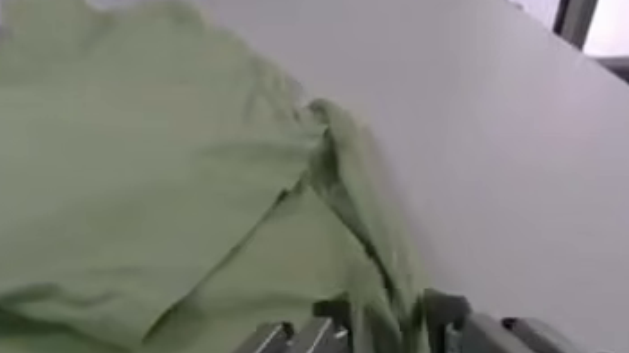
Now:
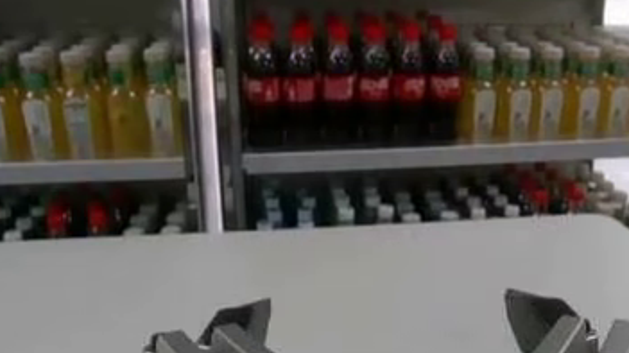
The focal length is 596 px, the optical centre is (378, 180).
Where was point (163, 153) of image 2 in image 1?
out of view
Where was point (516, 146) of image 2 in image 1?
out of view
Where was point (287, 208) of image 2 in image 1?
out of view
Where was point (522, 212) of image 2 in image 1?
hidden
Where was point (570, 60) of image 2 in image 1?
out of view
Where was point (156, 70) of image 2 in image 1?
out of view
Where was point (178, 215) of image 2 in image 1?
out of view
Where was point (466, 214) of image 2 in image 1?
hidden
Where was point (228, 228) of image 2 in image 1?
hidden
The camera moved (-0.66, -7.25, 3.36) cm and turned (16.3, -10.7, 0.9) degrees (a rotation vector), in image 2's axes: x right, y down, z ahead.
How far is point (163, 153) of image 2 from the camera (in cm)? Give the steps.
Same point in image 1: out of view, so can't triangulate
Estimated depth ≈ 111.0 cm
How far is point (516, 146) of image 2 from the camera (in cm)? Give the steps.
Same point in image 1: out of view, so can't triangulate
Estimated depth ≈ 119.7 cm
